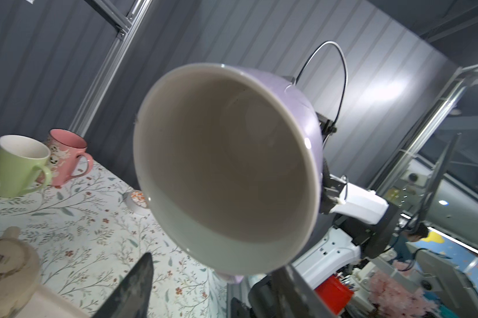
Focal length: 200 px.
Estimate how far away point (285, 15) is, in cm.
65.6
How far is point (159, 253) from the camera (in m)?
0.532
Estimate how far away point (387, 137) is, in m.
0.670
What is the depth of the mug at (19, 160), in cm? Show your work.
Real size ≈ 12.0 cm
Edge pixels: (18, 135), (22, 194)
Size in pixels = √((22 - 18)² + (194 - 135)²) = 59 px
Depth = focal length · real size / size in pixels = 200 · 12.0 / 59 = 40.7 cm
